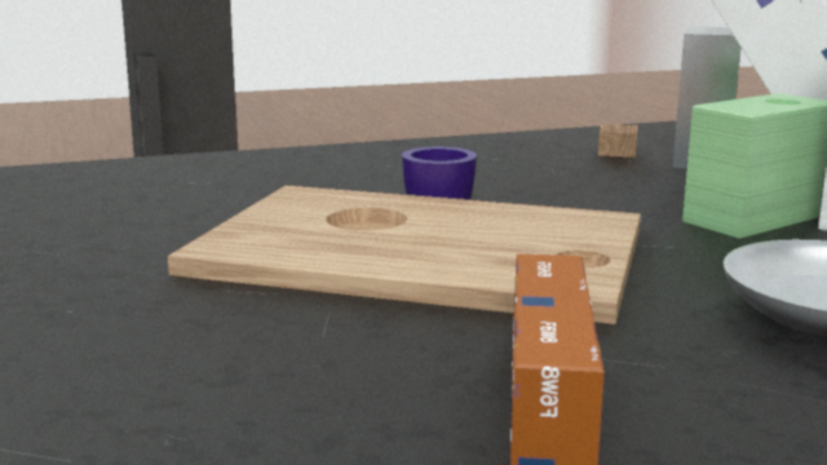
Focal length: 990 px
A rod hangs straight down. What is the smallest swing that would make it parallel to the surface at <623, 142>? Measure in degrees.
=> 0°
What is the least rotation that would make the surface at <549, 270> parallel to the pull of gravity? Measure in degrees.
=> 90°
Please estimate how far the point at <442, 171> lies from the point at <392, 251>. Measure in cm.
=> 11 cm
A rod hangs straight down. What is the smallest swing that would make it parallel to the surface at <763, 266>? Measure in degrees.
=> 46°
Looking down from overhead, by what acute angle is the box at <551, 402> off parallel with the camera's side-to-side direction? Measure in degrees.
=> 84°
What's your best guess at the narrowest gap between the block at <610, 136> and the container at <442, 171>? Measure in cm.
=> 13 cm
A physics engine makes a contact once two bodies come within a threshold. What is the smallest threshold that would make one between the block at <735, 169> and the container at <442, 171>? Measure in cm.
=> 11 cm
